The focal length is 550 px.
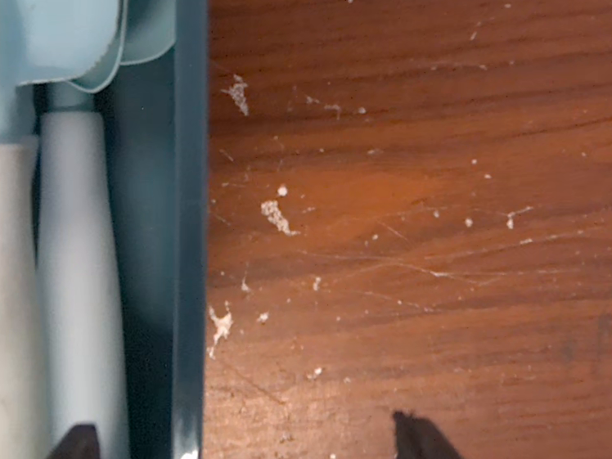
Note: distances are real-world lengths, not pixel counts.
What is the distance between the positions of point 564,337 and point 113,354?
0.469ft

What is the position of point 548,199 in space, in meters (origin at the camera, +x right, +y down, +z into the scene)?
(0.075, -0.011, 0.191)

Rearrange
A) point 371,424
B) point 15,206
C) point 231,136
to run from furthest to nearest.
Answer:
point 371,424 > point 231,136 > point 15,206

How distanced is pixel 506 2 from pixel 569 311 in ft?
0.31

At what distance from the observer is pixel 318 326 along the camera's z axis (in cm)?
18.8

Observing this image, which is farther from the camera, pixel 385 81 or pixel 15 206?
pixel 385 81

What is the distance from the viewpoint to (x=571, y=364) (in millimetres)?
203

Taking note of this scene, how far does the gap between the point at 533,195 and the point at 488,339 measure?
0.04 metres

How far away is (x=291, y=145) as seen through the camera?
175 mm

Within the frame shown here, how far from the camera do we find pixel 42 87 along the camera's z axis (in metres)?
0.14

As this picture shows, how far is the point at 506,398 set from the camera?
0.662ft

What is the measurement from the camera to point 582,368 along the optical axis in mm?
204

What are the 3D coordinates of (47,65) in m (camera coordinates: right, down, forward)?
(-0.061, -0.036, 0.120)

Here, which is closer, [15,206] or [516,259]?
[15,206]

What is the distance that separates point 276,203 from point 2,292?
8.5 cm

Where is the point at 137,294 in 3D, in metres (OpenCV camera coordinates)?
(-0.052, 0.018, 0.168)

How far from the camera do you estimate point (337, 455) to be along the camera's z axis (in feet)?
0.64

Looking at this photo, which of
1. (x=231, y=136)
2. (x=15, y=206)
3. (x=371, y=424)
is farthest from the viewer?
(x=371, y=424)

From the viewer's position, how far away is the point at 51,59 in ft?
0.39

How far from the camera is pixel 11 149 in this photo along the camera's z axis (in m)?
0.12

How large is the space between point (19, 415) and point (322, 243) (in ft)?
0.32

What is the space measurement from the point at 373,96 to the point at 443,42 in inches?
1.05
